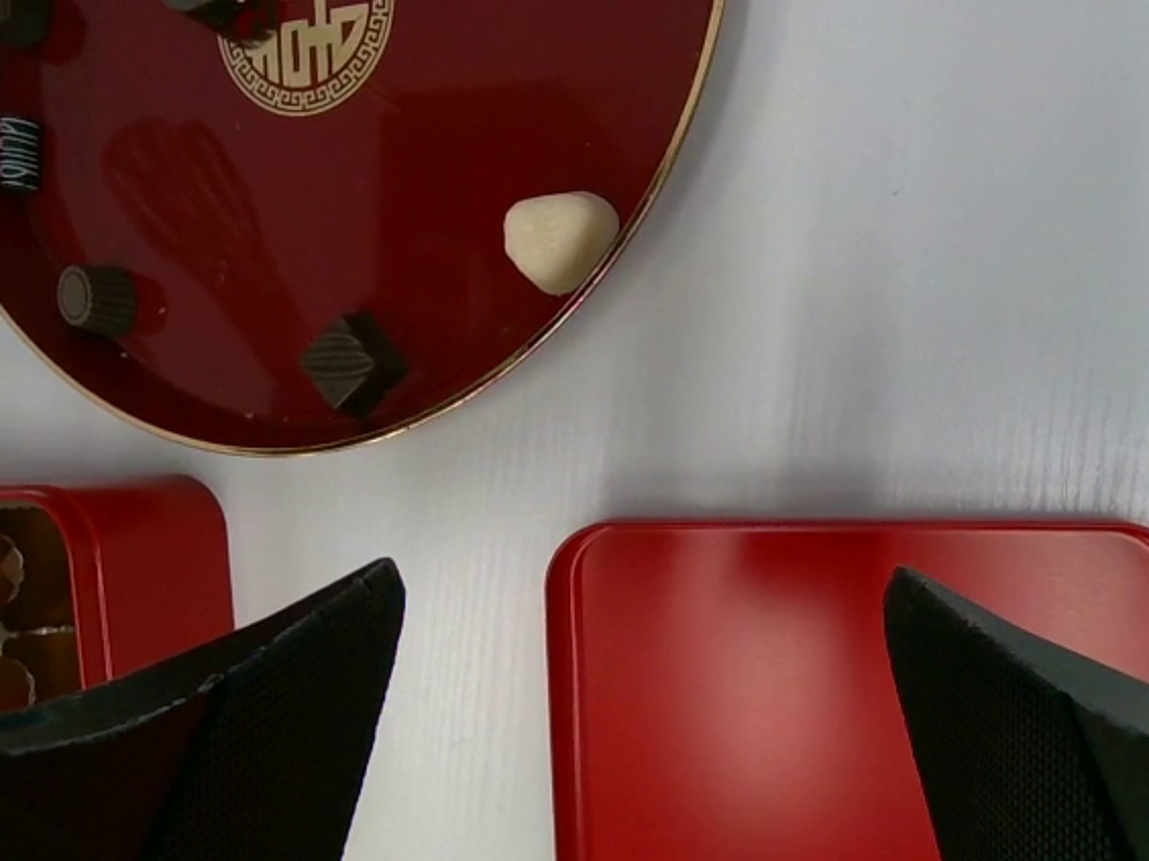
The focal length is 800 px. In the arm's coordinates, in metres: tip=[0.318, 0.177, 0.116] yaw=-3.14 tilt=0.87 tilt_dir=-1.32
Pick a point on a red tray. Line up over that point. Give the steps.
Red tray: at (744, 833)
Spot straight below the gripper: (732, 535)
Offset right in the picture ≈ 0.003 m
Offset up in the picture ≈ -0.096 m
Picture right, in the arm's axes = (cos(yaw), sin(yaw)) = (cos(-3.14), sin(-3.14)) = (-1.000, -0.002)
Picture up, in the arm's axes = (-sin(yaw), cos(yaw)) = (0.002, -1.000)
Move = offset right · picture right + offset up · picture up = 0.003 · (-1.000, -0.002) + (-0.096) · (0.002, -1.000) = (-0.003, 0.096) m
New position = tip + move = (0.318, 0.177) + (-0.003, 0.096) = (0.315, 0.273) m
Distance to move = √((-0.003)² + 0.096²) = 0.096 m
Lined up before the move (within 0.02 m)? 0.096 ≥ 0.02, so no
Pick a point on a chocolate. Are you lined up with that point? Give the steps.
Chocolate: at (351, 361)
Spot straight below the gripper: (732, 535)
Offset right in the picture ≈ -0.121 m
Offset up in the picture ≈ 0.053 m
Picture right, in the arm's axes = (cos(yaw), sin(yaw)) = (cos(-3.14), sin(-3.14)) = (-1.000, -0.002)
Picture up, in the arm's axes = (-sin(yaw), cos(yaw)) = (0.002, -1.000)
Move = offset right · picture right + offset up · picture up = -0.121 · (-1.000, -0.002) + 0.053 · (0.002, -1.000) = (0.121, -0.053) m
New position = tip + move = (0.318, 0.177) + (0.121, -0.053) = (0.439, 0.124) m
Distance to move = √(0.121² + (-0.053)²) = 0.132 m
Lined up (within 0.02 m)? 0.132 ≥ 0.02, so no
